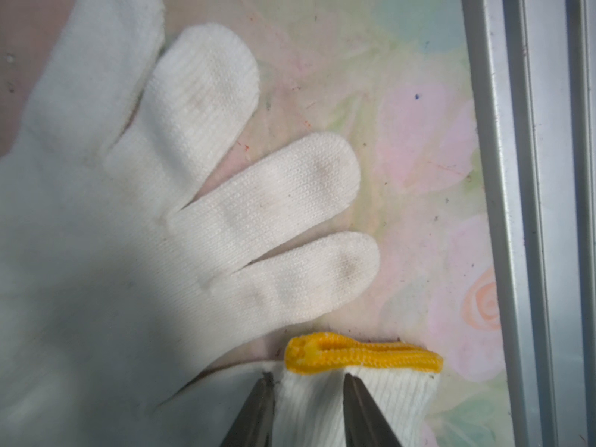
Based on this photo, what's the distance between pixel (87, 19) and pixel (322, 235)? (in centimeters)
Approximately 10.2 centimetres.
I wonder if pixel (220, 128) is further away from the camera than pixel (519, 273). Reply YES or NO.
NO.
Depth to pixel (87, 19), please. (in centimeters)
Approximately 8.7 centimetres.
If I'm looking through this camera, how far away is pixel (36, 325)? (in centimeters)
Approximately 8.8 centimetres.
How far away does pixel (395, 171) sit from the point where this was shot? (in centimeters)
Approximately 10.4 centimetres.
How far off is pixel (322, 235) from whoever took this picture? (in centimeters)
Approximately 10.3 centimetres.
Please estimate how far pixel (36, 325) lies from pixel (46, 334). (in centimeters)
Approximately 0.4 centimetres.
Range to pixel (46, 334)? (in centimeters)
Approximately 8.8 centimetres.
